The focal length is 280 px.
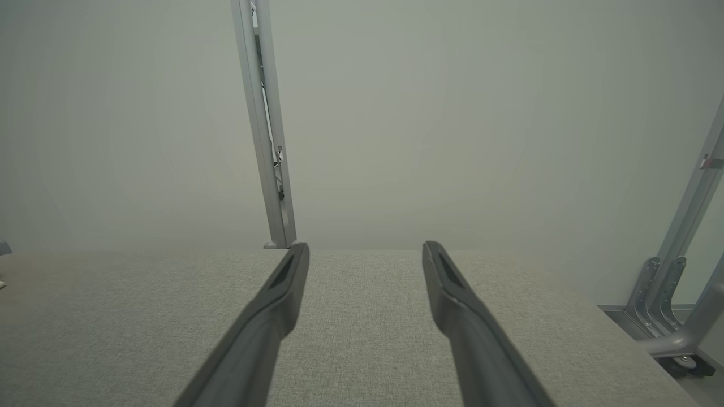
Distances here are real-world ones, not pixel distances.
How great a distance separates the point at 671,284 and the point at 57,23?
157.9cm

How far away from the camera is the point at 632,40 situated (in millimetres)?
521

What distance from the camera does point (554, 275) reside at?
40.1cm

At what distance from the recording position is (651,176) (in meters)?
0.61

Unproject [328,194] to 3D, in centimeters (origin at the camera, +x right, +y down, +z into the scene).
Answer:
(-8.5, -7.9, 71.3)

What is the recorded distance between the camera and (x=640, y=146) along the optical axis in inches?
23.29

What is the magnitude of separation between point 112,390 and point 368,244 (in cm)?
58.7

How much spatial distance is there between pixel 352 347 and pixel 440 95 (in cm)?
55.2

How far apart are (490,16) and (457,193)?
0.36m

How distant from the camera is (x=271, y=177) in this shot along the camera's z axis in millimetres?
706

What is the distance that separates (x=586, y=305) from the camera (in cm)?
33.6

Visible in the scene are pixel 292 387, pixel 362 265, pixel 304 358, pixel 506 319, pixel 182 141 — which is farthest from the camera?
pixel 182 141

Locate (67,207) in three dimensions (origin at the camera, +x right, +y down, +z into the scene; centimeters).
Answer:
(-85.7, -5.0, 77.8)

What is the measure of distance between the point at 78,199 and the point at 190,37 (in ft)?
1.89

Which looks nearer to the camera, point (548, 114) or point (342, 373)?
point (342, 373)

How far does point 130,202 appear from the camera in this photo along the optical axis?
29.73 inches

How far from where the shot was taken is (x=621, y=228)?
0.67 metres

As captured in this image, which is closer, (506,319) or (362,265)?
(506,319)

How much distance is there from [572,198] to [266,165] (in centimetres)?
74.3

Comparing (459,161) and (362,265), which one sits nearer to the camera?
(362,265)

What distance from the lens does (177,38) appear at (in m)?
0.59

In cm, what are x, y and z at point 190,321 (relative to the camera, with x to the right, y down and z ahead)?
(-18.5, 10.5, 29.7)

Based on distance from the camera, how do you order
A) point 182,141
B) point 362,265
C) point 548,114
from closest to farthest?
point 362,265 → point 548,114 → point 182,141
